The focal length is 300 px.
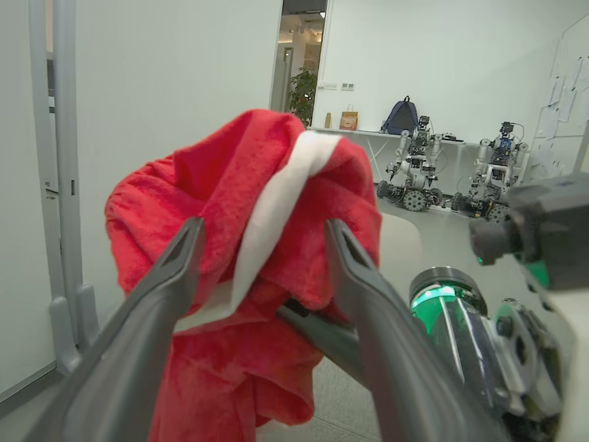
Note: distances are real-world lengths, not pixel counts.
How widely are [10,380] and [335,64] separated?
435.4 cm

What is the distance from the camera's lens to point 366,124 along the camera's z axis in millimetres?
3920

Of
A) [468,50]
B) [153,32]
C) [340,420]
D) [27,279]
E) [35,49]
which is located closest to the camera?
[340,420]

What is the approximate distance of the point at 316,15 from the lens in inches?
170.63

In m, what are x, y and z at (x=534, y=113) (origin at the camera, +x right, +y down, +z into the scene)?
(2.376, -1.062, 3.192)

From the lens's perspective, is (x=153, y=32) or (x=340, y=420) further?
(x=153, y=32)

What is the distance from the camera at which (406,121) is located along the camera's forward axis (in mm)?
3659

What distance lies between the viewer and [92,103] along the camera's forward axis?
1.934 feet

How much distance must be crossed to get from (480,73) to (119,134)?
149.11 inches

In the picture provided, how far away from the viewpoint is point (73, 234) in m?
0.627

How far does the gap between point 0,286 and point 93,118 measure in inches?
15.61

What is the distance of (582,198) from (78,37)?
2.457 ft

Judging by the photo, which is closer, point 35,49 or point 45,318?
point 35,49

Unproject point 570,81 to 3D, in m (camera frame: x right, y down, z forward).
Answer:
(2.352, -1.185, 2.731)

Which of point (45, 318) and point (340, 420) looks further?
point (45, 318)

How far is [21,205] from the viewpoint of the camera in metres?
0.516

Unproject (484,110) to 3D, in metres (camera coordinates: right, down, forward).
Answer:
(1.989, -1.159, 3.373)

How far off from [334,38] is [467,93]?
174.1 centimetres

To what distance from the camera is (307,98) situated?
4547 mm

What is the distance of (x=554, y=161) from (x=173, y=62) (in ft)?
10.931

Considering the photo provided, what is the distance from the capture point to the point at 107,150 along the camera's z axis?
65.2cm

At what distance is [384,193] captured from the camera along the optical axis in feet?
10.890

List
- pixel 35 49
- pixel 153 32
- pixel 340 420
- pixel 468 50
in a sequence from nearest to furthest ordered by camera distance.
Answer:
pixel 340 420
pixel 35 49
pixel 153 32
pixel 468 50
